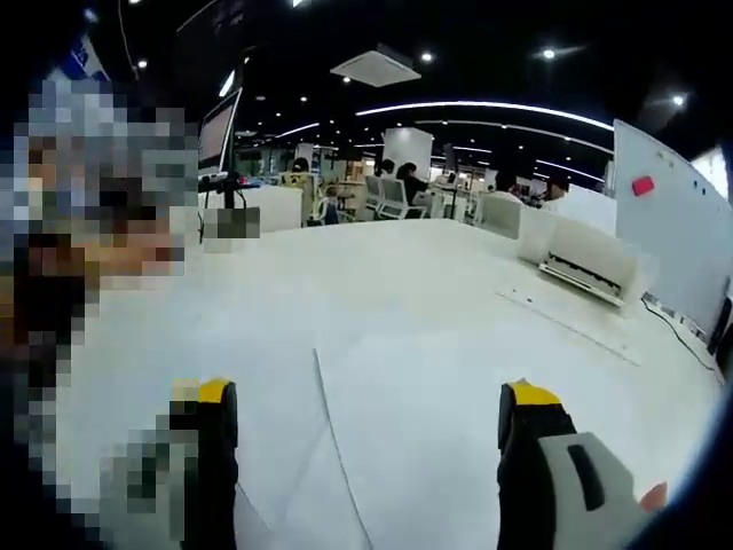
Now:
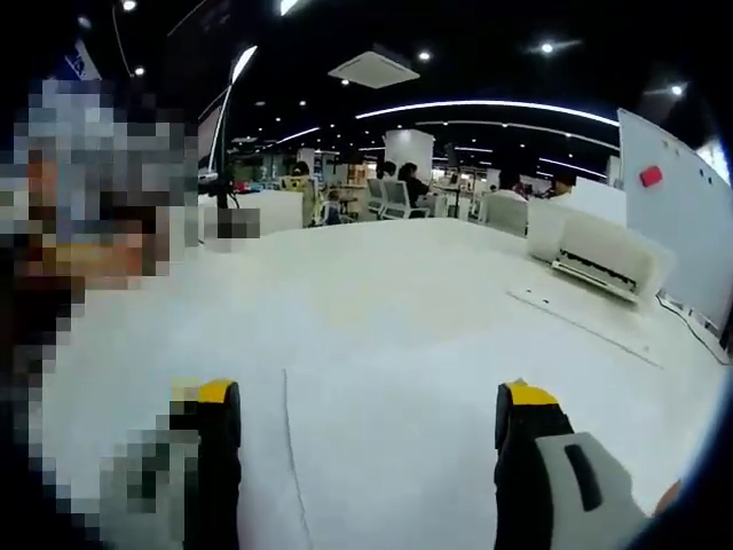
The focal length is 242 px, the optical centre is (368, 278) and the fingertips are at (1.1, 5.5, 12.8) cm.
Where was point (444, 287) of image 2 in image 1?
[439, 285]
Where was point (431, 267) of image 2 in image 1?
[427, 267]
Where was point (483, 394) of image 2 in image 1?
[478, 392]
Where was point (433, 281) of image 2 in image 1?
[429, 280]
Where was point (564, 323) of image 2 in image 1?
[549, 323]
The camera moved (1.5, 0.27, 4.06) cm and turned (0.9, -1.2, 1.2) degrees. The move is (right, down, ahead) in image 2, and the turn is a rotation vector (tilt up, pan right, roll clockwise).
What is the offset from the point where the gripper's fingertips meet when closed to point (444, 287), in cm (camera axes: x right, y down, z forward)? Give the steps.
Same point in image 1: (439, 285)
Lens distortion: small
Corrected for the turn = (439, 285) rotated by (-0.9, 1.2, -1.2) degrees = (445, 287)
Shift in x = 445 - 444 = 1 px, too small to triangulate
Estimated depth ≈ 29.5 cm
Right of the camera ≈ 9.7 cm
Down from the camera ≈ 1.1 cm
From the fingertips = (right, down, depth) - fingertips = (9.7, 1.1, 29.5) - (1.1, 5.5, 12.8) = (8.6, -4.4, 16.7) cm
Between the fingers? no
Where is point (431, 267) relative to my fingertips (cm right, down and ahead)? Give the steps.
Same point in image 1: (427, 267)
Lens distortion: small
Corrected for the turn = (427, 267) rotated by (-0.9, 1.2, -1.2) degrees = (432, 269)
Shift in y = 269 - 267 = 2 px, too small to triangulate
Estimated depth ≈ 35.7 cm
Right of the camera ≈ 9.6 cm
Down from the camera ≈ -1.7 cm
From the fingertips = (right, down, depth) - fingertips = (9.6, -1.7, 35.7) - (1.1, 5.5, 12.8) = (8.5, -7.2, 22.9) cm
Between the fingers? no
